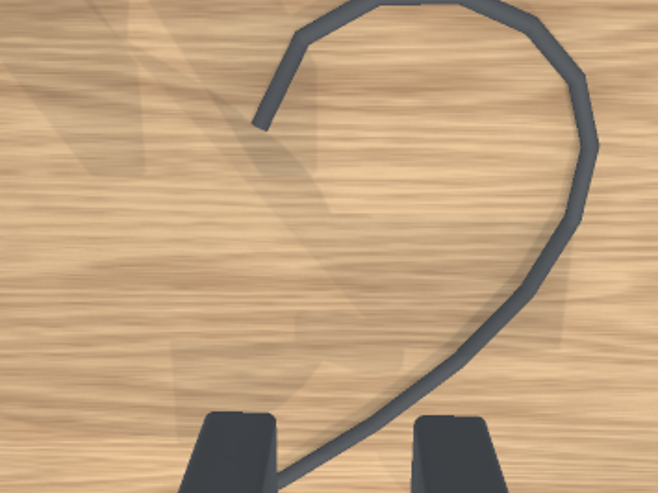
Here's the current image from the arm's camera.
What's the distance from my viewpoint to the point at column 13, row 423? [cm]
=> I'd say 17.4 centimetres.
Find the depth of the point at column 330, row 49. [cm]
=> Roughly 15.0 centimetres.
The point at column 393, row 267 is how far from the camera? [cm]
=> It's 16.2 centimetres away.
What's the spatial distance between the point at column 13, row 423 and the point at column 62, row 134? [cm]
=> About 6.8 centimetres, straight-line.
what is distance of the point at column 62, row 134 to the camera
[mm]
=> It's about 156 millimetres away.
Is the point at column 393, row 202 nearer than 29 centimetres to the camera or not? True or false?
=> True
